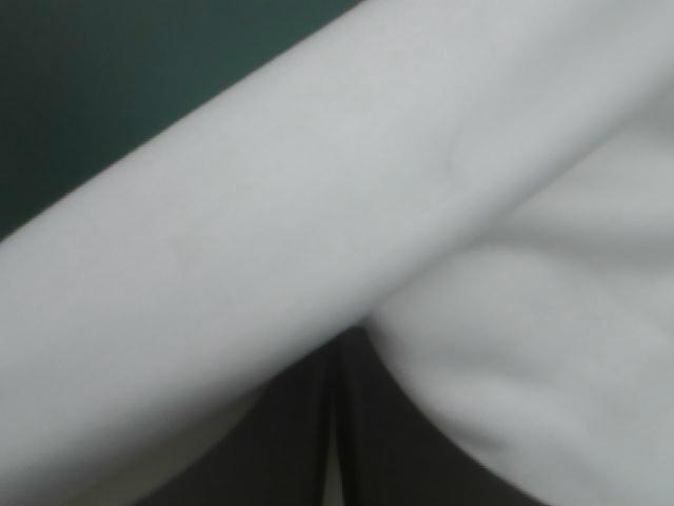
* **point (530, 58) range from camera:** 0.103 m
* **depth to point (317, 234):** 0.094 m
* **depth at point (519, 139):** 0.104 m
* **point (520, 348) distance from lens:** 0.120 m
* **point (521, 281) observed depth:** 0.120 m
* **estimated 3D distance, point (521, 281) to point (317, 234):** 0.054 m
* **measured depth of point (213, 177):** 0.092 m
